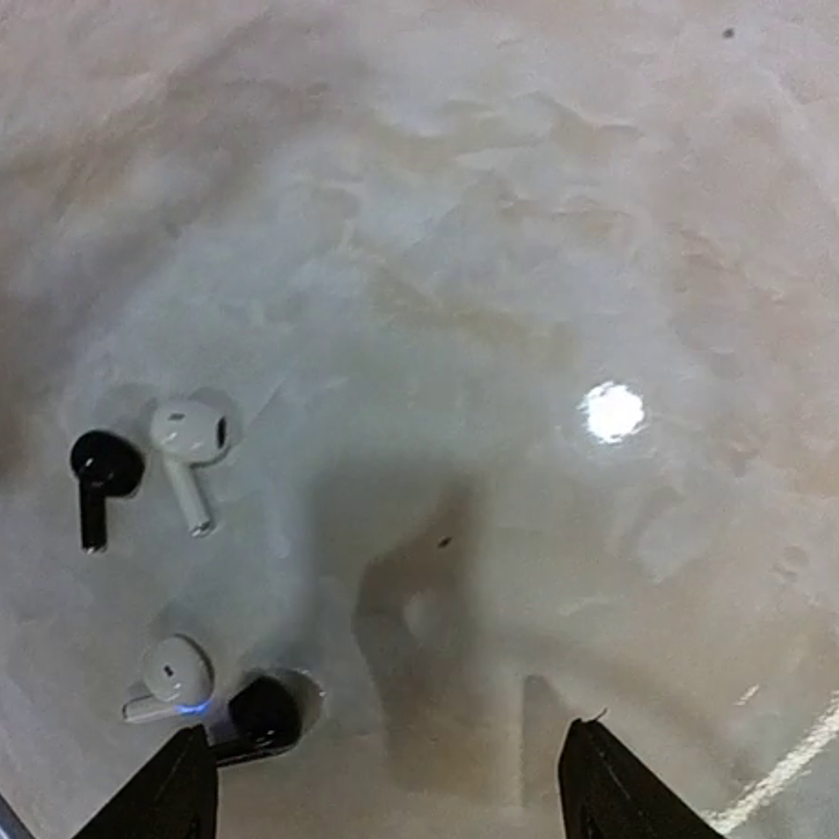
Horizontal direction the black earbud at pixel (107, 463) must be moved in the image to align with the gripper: right.
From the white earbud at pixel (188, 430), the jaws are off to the right as seen in the photo.
